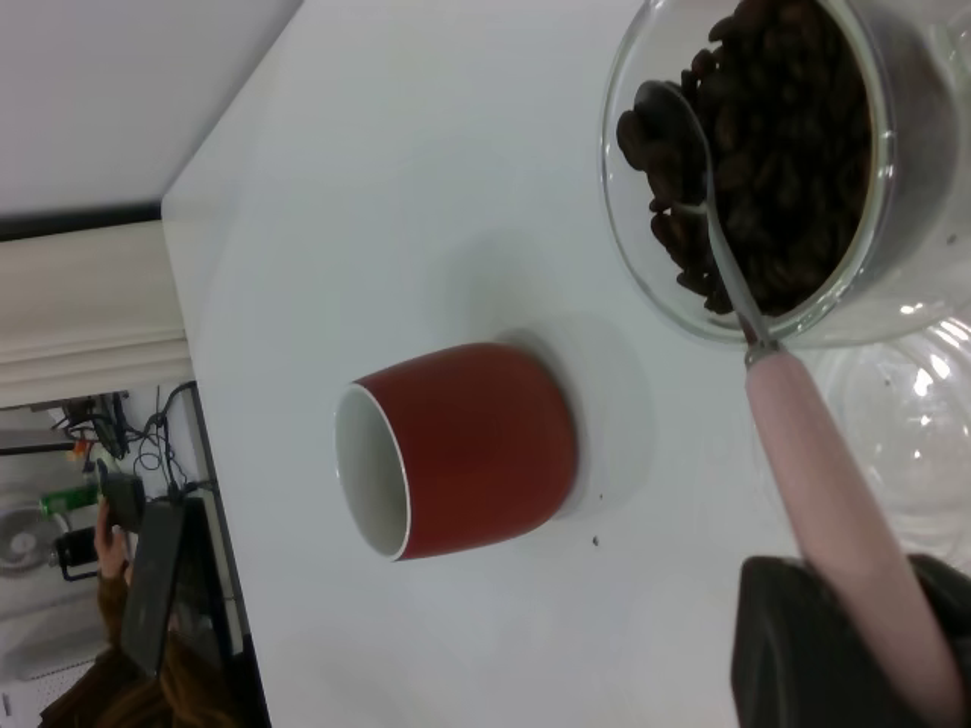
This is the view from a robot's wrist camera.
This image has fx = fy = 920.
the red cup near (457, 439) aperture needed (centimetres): 11
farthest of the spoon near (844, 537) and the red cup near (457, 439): red cup
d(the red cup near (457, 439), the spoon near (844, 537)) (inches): 10
